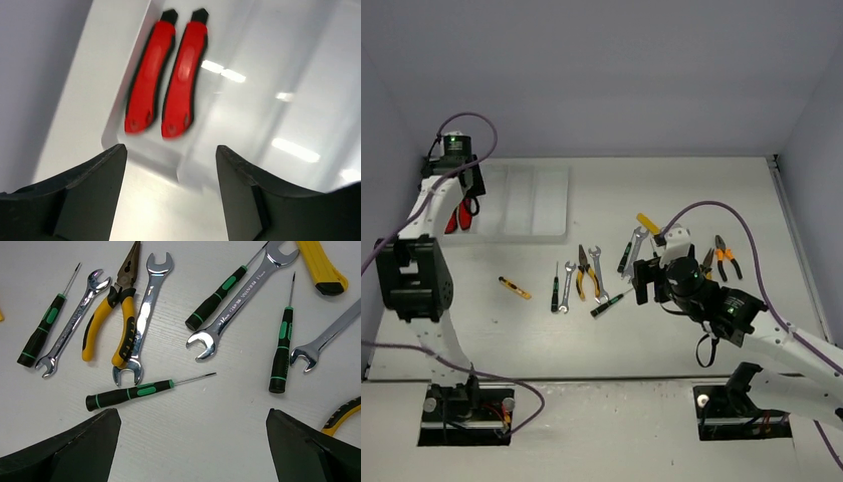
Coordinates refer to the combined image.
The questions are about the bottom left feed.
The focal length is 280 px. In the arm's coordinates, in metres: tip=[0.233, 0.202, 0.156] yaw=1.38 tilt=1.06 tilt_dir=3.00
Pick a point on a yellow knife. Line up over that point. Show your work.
Yellow knife: at (315, 249)
Spot straight below the gripper: (206, 425)
Offset right in the picture: about 0.127 m
Offset up in the picture: about 0.196 m
Picture right, in the arm's axes = (cos(yaw), sin(yaw)) = (cos(1.38), sin(1.38)) = (0.190, 0.982)
Picture up, in the arm's axes = (-sin(yaw), cos(yaw)) = (-0.982, 0.190)
Move = offset right * picture right + offset up * picture up = 0.127 * (0.190, 0.982) + 0.196 * (-0.982, 0.190) = (-0.168, 0.162) m
Target = tip + move = (0.233, 0.202) + (-0.168, 0.162) = (0.065, 0.364) m
Length of the move = sqrt((-0.168)^2 + 0.162^2) = 0.233 m
Lined up before moving (within 0.02 m)? 0.233 >= 0.02, so no
